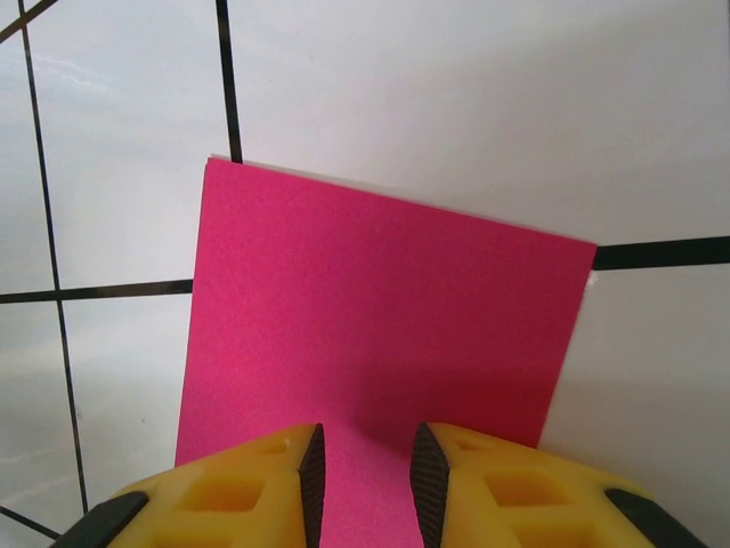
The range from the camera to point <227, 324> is 4.7 in.
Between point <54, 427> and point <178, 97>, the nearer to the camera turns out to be point <178, 97>.
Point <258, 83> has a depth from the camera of 4.2 in.
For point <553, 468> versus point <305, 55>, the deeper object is point <305, 55>.
